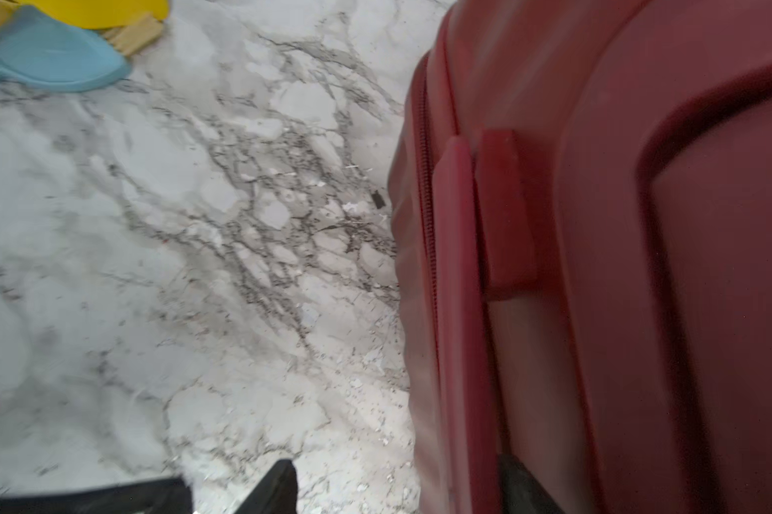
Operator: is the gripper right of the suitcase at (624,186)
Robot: no
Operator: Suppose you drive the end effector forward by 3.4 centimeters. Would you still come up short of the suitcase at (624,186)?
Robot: no
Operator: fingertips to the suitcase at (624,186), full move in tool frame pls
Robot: right by 5.3 centimeters / up by 7.4 centimeters / forward by 1.4 centimeters
